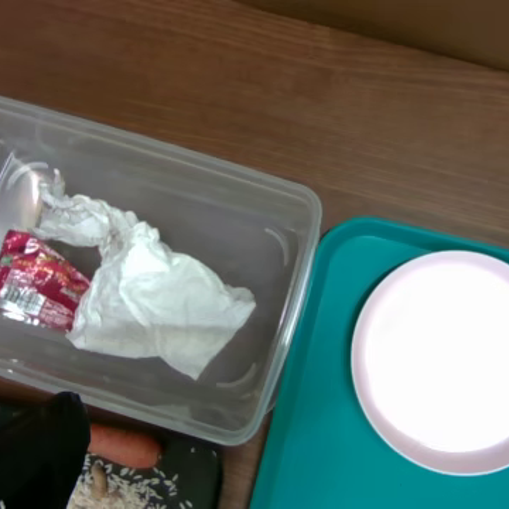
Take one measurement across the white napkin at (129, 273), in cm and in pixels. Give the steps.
True span ~ 10.8 cm
Edges: (80, 347), (158, 231)
Span in the image = sqrt((158 - 80)**2 + (347 - 231)**2) = 140 px
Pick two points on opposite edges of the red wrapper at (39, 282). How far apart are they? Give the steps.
True span ~ 6.6 cm
Edges: (26, 322), (51, 249)
Span in the image = sqrt((51 - 26)**2 + (322 - 249)**2) = 77 px
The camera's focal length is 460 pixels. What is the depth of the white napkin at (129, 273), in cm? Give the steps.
Depth = focal length * true span / span in the image = 460 * 10.8 / 140 = 35.5 cm
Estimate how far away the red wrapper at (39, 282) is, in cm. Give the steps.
Depth = focal length * true span / span in the image = 460 * 6.6 / 77 = 39.4 cm
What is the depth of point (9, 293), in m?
0.379
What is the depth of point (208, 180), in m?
0.379
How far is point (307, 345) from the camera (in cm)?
40.8
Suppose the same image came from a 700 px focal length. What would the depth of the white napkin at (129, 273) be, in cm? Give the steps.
Depth = focal length * true span / span in the image = 700 * 10.8 / 140 = 54.0 cm
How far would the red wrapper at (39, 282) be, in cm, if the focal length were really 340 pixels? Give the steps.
Depth = focal length * true span / span in the image = 340 * 6.6 / 77 = 29.1 cm
